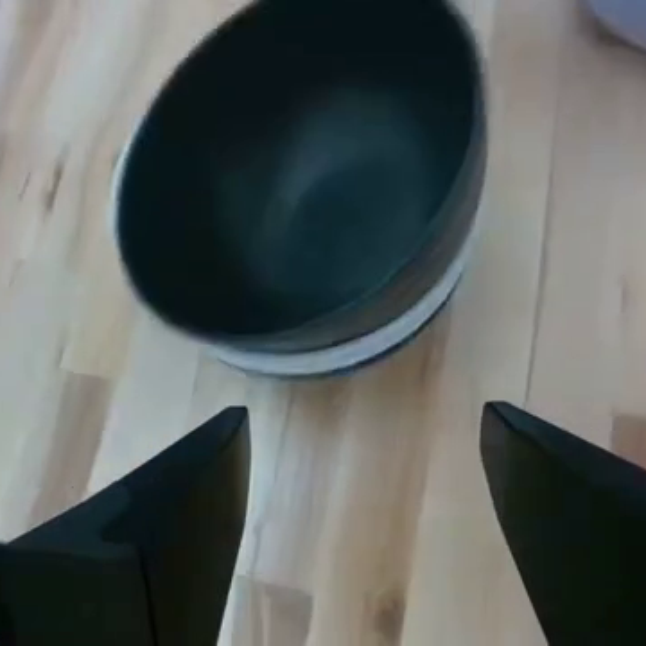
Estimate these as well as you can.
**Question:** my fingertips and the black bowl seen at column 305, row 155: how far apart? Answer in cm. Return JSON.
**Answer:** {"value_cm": 18.9}

